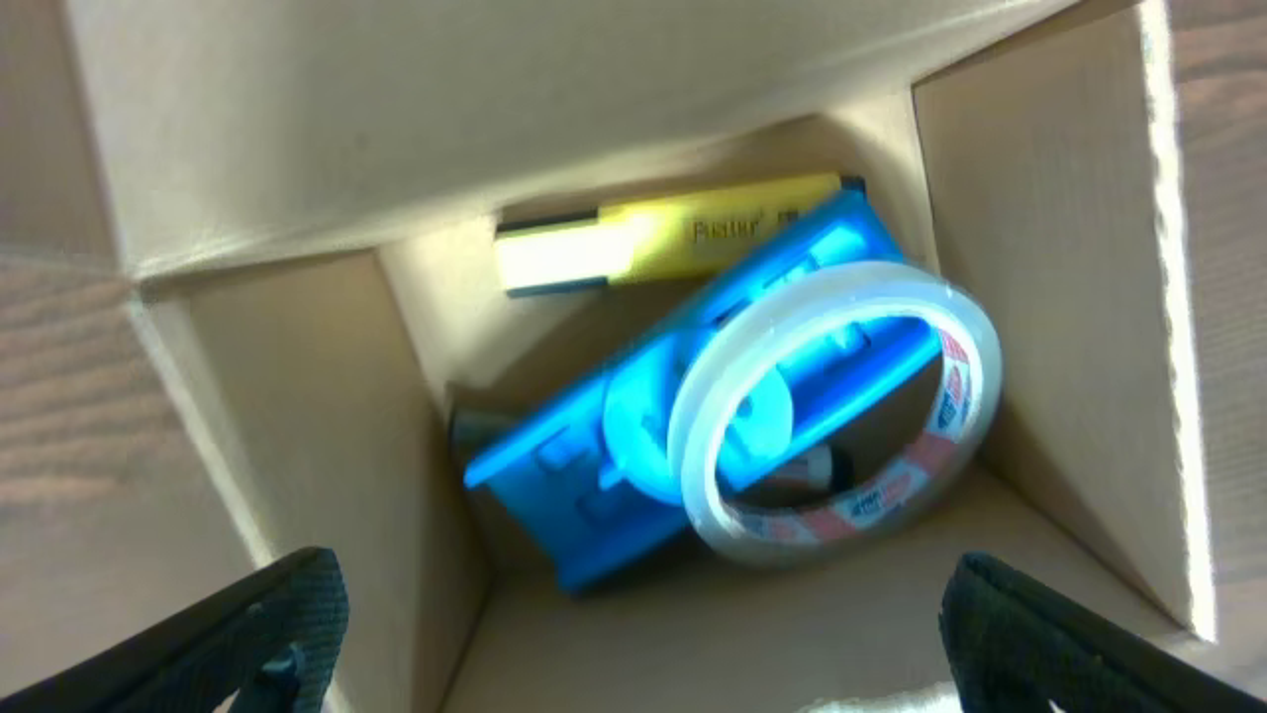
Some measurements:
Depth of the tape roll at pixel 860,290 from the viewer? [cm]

15

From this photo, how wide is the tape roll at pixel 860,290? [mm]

89

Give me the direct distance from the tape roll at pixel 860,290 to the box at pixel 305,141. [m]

0.12

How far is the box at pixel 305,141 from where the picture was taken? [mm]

118

